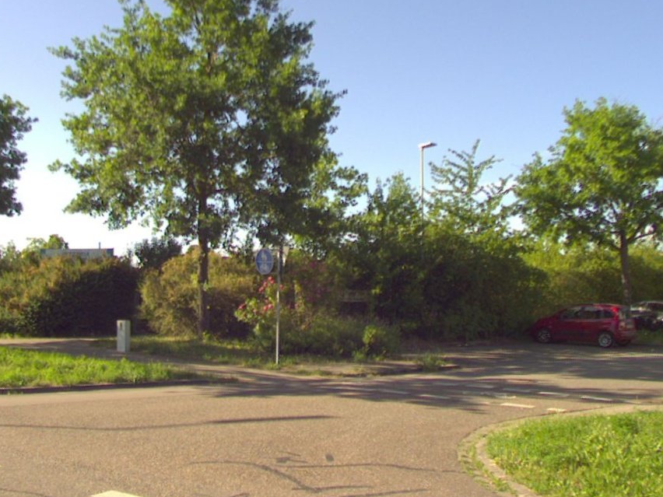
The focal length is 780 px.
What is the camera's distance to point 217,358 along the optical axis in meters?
19.6

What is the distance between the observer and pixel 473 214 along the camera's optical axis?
31.9m

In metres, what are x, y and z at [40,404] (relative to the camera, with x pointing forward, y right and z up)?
(11.19, -4.38, -2.29)

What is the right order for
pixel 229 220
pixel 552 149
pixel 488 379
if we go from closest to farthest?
pixel 488 379 < pixel 229 220 < pixel 552 149

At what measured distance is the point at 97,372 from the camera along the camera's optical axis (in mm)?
14534

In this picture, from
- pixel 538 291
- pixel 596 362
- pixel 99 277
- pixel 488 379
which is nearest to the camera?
pixel 488 379

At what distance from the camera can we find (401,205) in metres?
28.1

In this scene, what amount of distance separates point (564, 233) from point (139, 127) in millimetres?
21565

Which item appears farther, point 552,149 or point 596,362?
point 552,149

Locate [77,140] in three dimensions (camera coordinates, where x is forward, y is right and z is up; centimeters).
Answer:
(1912, -645, 269)

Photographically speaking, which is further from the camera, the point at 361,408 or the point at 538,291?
the point at 538,291

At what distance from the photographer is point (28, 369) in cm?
1446

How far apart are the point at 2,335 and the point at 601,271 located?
85.5 ft

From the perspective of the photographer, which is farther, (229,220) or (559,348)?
(559,348)

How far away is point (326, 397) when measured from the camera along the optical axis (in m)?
13.0

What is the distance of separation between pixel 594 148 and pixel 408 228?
303 inches

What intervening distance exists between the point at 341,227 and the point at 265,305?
11.8ft

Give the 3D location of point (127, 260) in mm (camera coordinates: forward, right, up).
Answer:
(27130, -7326, -429)

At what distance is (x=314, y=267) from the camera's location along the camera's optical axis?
22.3 meters

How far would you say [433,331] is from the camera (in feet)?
91.9

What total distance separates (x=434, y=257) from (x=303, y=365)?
35.8ft

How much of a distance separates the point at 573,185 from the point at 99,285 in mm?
18929

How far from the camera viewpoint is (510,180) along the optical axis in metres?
31.0
